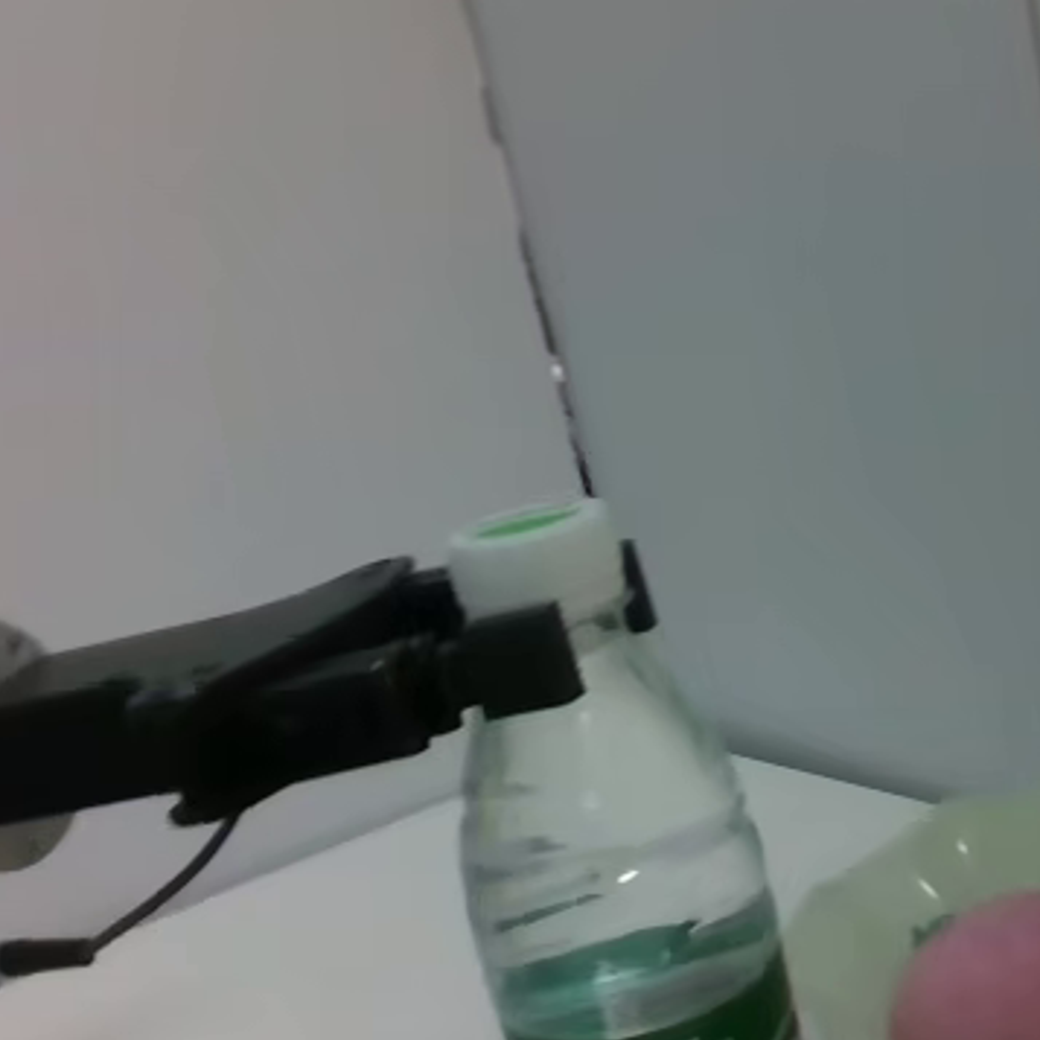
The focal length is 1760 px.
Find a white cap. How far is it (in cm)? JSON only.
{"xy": [552, 552], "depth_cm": 36.9}
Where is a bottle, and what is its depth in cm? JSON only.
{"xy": [619, 892], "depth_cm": 36.7}
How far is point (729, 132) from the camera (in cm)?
70.6
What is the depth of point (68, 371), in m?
0.776
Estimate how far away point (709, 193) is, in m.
0.733
